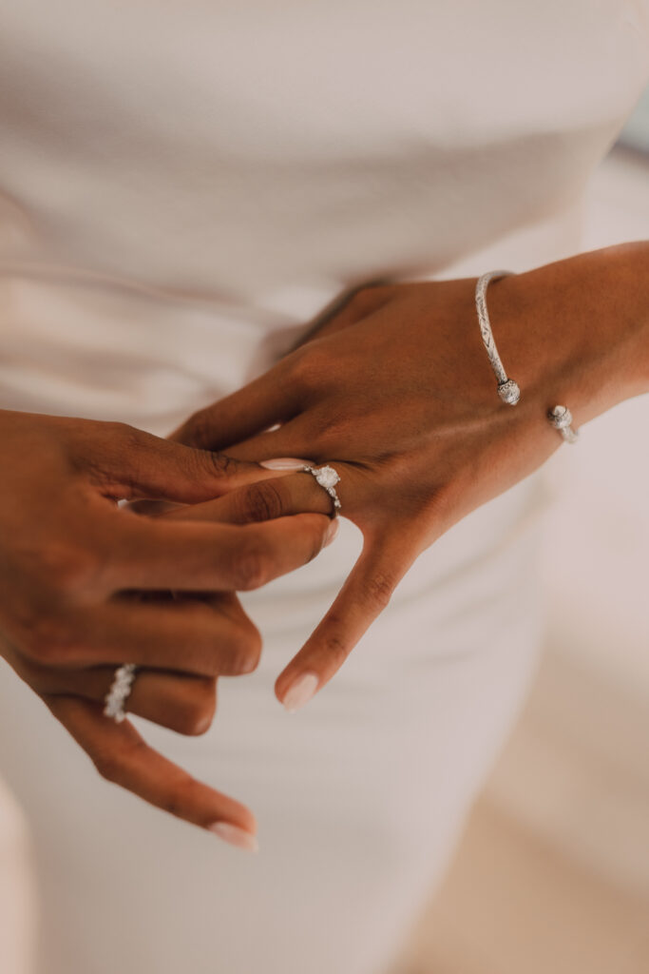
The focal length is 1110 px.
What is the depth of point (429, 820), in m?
0.528
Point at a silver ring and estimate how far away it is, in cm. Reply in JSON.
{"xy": [120, 691], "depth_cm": 31.1}
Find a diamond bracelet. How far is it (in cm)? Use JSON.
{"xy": [499, 370], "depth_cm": 38.0}
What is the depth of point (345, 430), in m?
0.373
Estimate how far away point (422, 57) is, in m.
0.367
